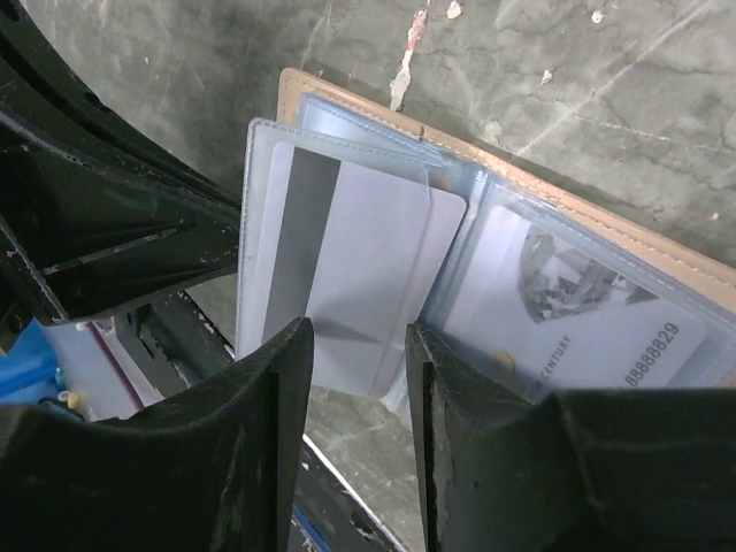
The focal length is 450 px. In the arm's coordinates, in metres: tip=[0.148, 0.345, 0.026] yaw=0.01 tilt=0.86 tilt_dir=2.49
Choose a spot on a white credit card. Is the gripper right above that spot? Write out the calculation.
White credit card: at (541, 307)
Going straight down, the gripper lands at: (367, 323)
Offset right in the picture ≈ 0.053 m
Offset up in the picture ≈ 0.021 m
Picture right, in the arm's axes = (cos(yaw), sin(yaw)) = (cos(0.01), sin(0.01)) = (1.000, 0.010)
Picture up, in the arm's axes = (-sin(yaw), cos(yaw)) = (-0.010, 1.000)
Move = offset right × picture right + offset up × picture up = 0.053 × (1.000, 0.010) + 0.021 × (-0.010, 1.000) = (0.053, 0.022) m
Goal = tip + move = (0.148, 0.345) + (0.053, 0.022) = (0.201, 0.367) m
Distance to move = √(0.053² + 0.022²) = 0.057 m
Lined up (within 0.02 m)? 0.057 ≥ 0.02, so no
